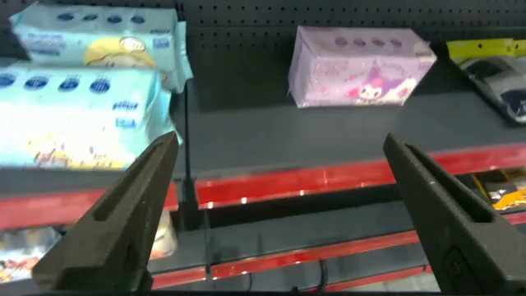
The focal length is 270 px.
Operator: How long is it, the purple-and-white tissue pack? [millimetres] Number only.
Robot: 215
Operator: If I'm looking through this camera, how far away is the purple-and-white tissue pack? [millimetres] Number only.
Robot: 402
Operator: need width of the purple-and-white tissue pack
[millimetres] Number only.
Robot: 122
